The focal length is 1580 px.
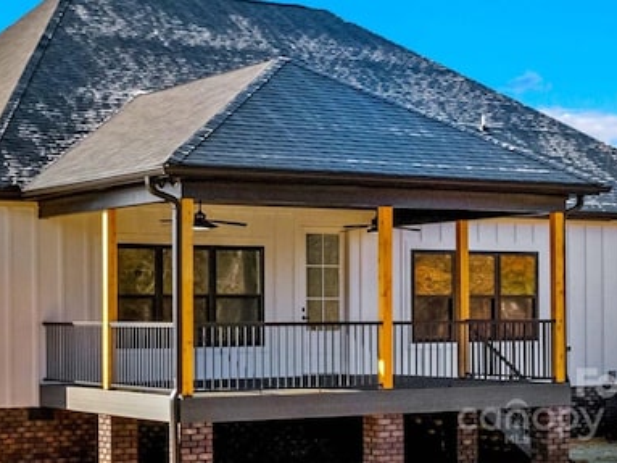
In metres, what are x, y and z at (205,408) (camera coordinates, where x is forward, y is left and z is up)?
(16.97, 1.11, -1.91)

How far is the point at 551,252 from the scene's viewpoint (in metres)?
19.6

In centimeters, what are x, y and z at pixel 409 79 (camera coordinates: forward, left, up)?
(2766, -177, 265)

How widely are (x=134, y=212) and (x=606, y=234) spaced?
8.55 metres

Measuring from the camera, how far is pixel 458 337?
862 inches

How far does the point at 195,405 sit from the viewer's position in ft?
55.4

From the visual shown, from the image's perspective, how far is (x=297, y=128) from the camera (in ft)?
60.4

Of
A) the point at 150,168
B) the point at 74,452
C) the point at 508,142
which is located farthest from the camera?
the point at 508,142

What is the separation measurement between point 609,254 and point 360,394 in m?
8.77

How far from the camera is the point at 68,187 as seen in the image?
723 inches

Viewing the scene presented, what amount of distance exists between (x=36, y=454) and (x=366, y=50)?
11.5 m

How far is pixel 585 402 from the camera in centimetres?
2551

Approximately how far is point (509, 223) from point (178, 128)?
26.2 ft

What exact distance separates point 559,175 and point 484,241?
5.01m

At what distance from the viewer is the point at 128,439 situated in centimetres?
1854

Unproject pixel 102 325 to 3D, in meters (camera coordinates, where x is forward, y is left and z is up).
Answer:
(18.59, 2.44, -1.11)

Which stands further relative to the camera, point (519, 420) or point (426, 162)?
point (519, 420)

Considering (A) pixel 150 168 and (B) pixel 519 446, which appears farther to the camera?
(B) pixel 519 446

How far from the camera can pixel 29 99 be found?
71.5 feet

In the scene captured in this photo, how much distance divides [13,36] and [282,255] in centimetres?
659

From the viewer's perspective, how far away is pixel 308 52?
27020 mm

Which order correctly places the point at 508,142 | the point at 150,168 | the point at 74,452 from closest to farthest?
the point at 150,168, the point at 74,452, the point at 508,142

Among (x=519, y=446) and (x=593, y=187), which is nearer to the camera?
(x=593, y=187)
